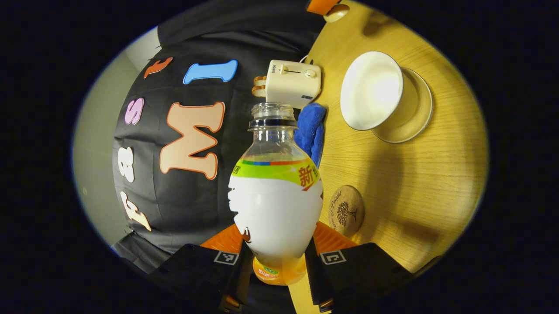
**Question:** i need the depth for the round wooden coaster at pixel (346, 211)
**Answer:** 23.5 centimeters.

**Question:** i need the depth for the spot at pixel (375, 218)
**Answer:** 15.5 centimeters.

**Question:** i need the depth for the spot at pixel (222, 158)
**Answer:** 59.2 centimeters.

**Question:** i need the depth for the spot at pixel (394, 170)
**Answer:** 14.0 centimeters.

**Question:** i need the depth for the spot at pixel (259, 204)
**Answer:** 7.4 centimeters.

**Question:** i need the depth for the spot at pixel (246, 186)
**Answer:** 7.8 centimeters.

